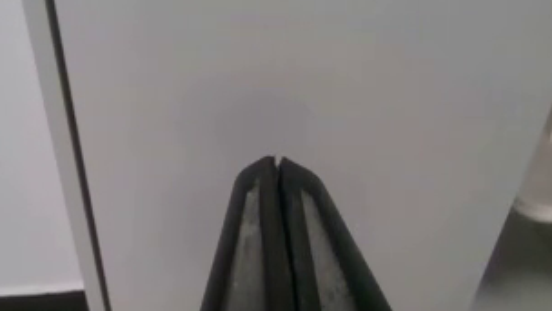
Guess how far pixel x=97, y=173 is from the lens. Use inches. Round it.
11 in

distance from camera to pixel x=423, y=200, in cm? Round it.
34 cm

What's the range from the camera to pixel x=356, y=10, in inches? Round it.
10 in

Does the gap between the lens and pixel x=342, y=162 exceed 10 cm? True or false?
true

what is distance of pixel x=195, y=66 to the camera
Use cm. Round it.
26 cm

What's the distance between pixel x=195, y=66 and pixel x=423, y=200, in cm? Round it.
16 cm

